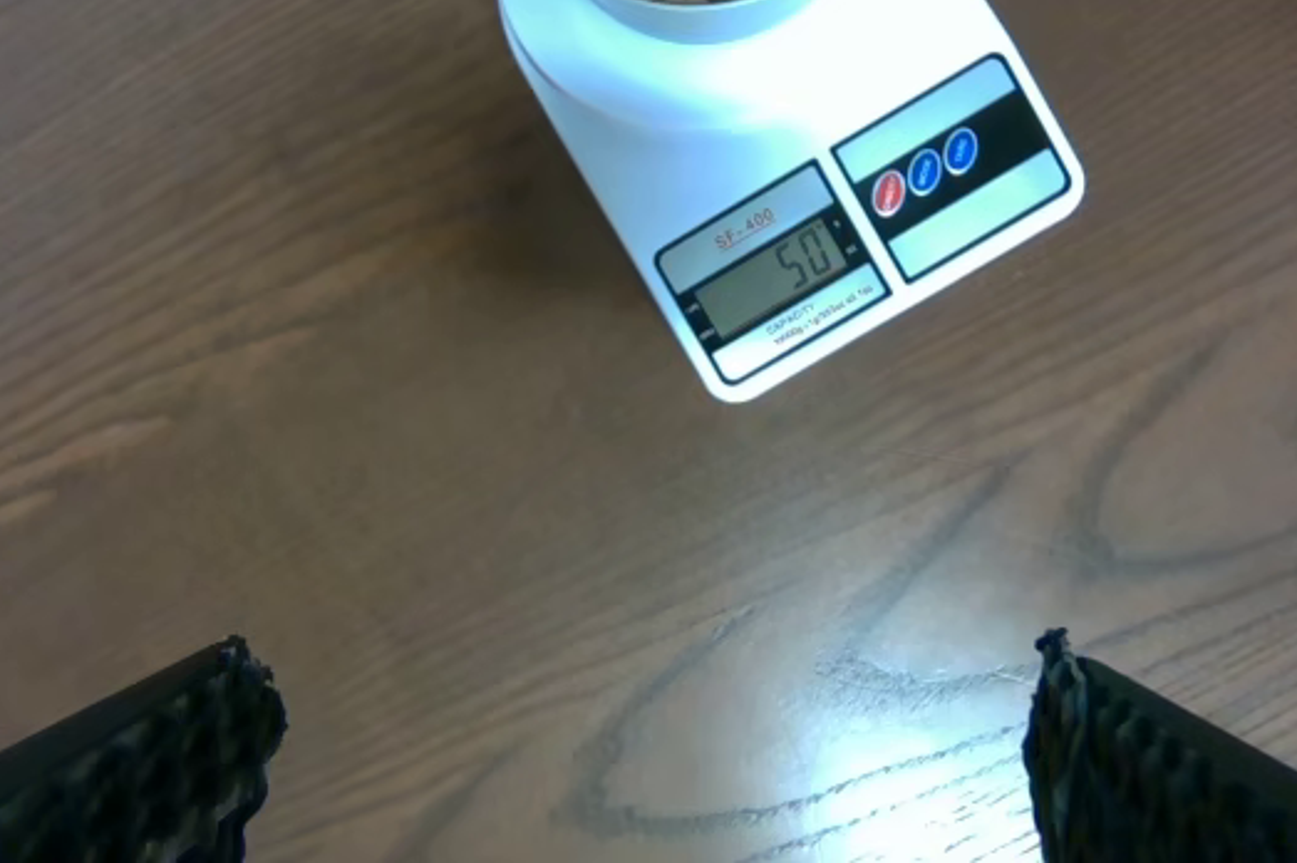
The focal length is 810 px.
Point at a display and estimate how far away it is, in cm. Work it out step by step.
Pixel: (797, 264)
Endpoints: (706, 315), (833, 242)
Size in the image = sqrt((833 - 706)**2 + (315 - 242)**2) = 146 px
Physical size ~ 5.1 cm
Distance from the camera = focal length * physical size / size in the image = 810 * 5.1 / 146 = 28.3 cm
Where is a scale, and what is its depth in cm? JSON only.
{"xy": [819, 147], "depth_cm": 28.1}
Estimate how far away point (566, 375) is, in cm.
30.9
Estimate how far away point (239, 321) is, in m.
0.324
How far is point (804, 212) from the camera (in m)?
0.283
